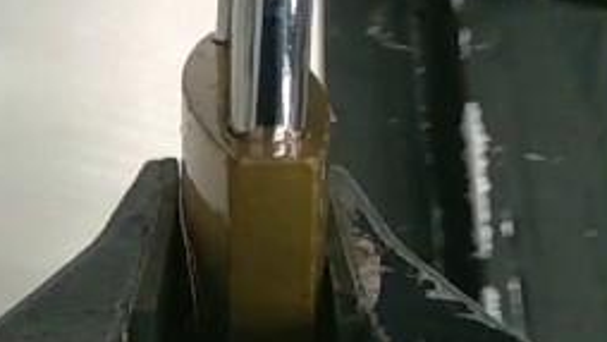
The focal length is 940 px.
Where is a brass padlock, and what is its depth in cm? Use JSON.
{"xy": [256, 101], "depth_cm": 8.8}
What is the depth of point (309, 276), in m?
0.091
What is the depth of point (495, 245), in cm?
24.8
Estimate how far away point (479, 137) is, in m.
0.264
